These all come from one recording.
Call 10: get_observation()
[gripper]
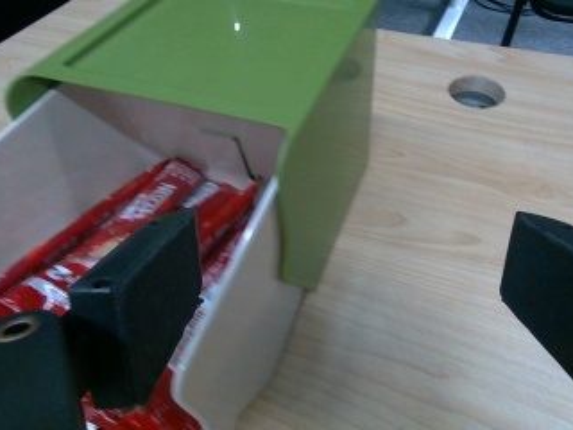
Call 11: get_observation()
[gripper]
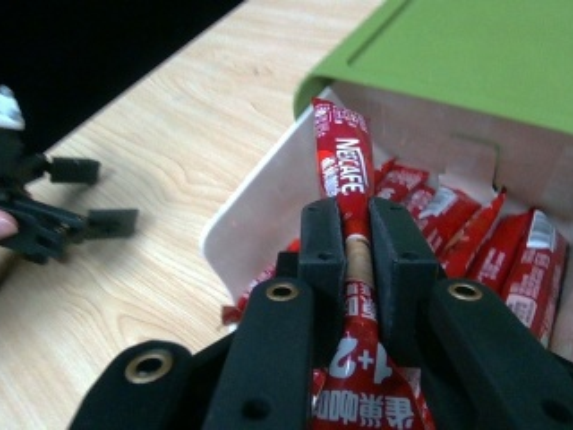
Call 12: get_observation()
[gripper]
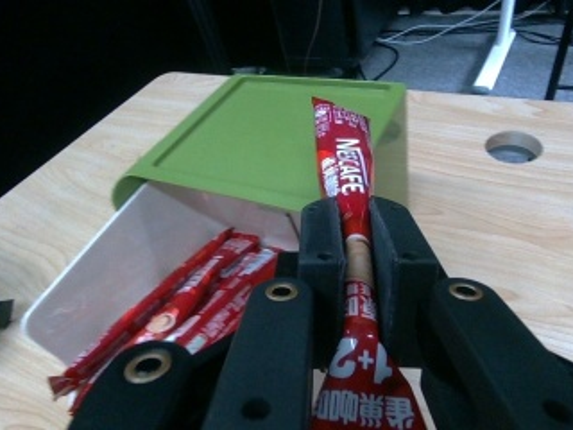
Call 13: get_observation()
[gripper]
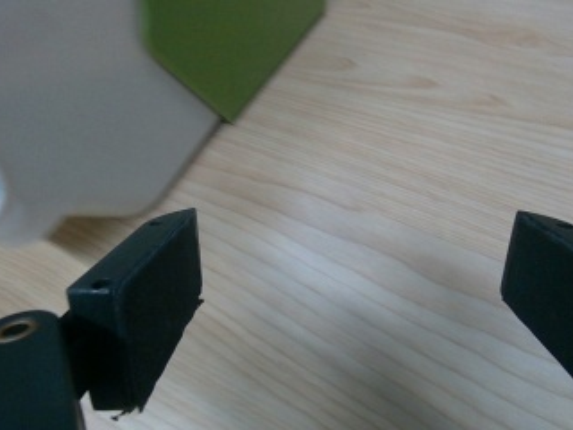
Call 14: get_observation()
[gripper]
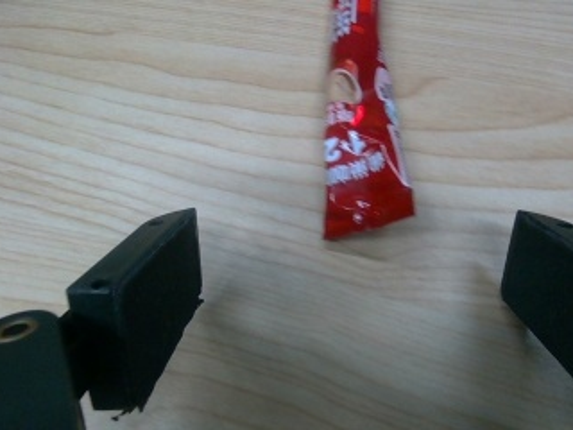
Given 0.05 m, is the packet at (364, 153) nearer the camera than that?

no

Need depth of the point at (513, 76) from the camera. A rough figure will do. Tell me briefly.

Maybe 0.13 m.

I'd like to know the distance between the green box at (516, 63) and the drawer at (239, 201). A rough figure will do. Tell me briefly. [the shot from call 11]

~0.13 m

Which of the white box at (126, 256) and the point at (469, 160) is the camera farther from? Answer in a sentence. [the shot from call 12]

The point at (469, 160) is farther.

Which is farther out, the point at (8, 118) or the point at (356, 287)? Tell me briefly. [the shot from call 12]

The point at (8, 118).

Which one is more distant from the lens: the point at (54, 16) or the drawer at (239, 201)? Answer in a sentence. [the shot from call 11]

That would be the point at (54, 16).

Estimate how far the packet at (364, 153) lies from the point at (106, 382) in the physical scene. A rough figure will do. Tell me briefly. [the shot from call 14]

About 0.08 m, straight-line.

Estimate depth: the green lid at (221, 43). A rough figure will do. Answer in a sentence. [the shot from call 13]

The depth is 0.18 m.

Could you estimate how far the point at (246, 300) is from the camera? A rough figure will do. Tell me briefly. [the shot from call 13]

Around 0.16 m.

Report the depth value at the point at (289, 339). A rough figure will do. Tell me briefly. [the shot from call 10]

Estimated at 0.23 m.

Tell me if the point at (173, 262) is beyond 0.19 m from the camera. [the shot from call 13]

no

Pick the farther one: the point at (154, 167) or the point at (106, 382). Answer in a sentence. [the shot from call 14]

The point at (154, 167), it's more distant.

